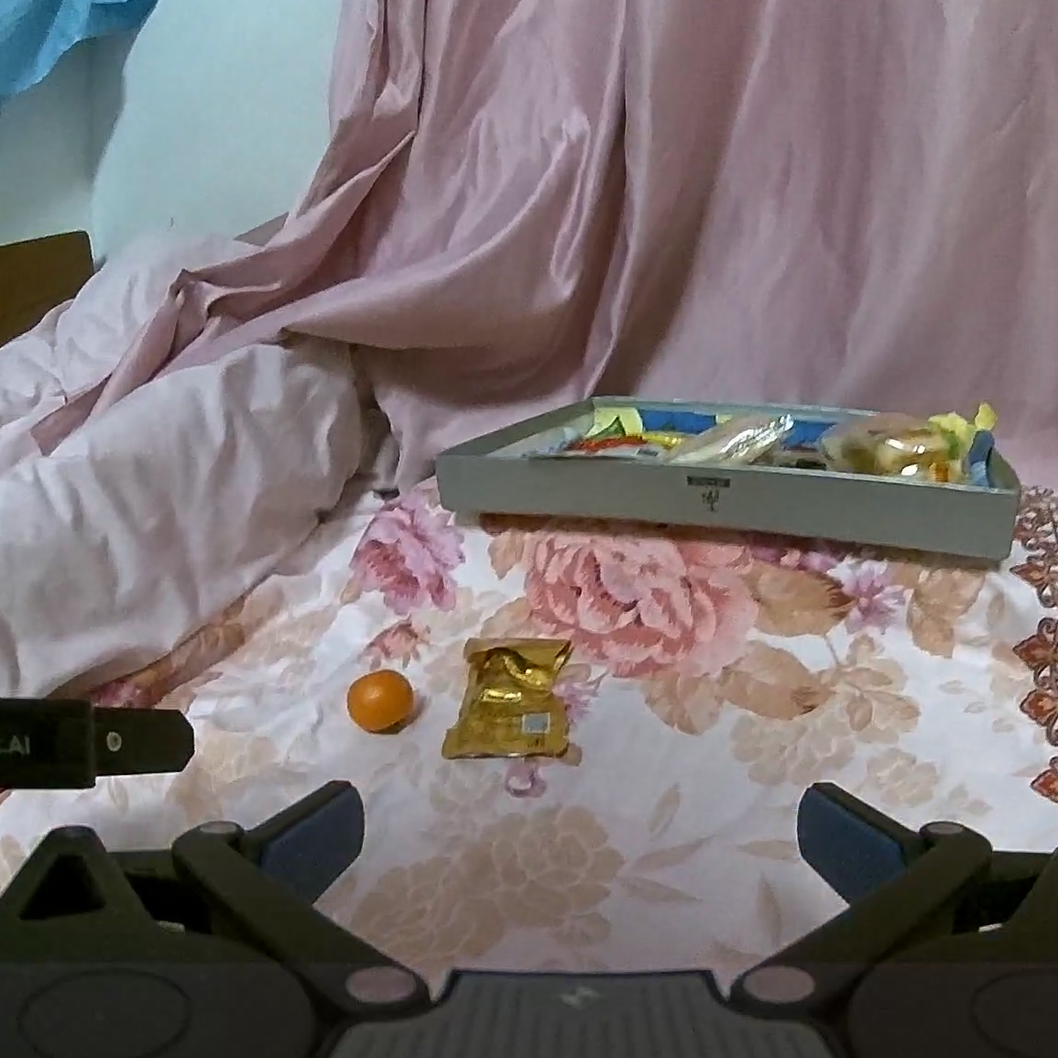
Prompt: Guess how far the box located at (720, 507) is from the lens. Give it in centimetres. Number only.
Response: 34.9

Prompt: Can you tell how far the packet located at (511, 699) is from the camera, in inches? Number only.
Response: 13.8

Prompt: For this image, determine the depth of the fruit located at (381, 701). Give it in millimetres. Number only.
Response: 334

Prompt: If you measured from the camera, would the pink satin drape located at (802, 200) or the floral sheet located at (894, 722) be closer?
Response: floral sheet

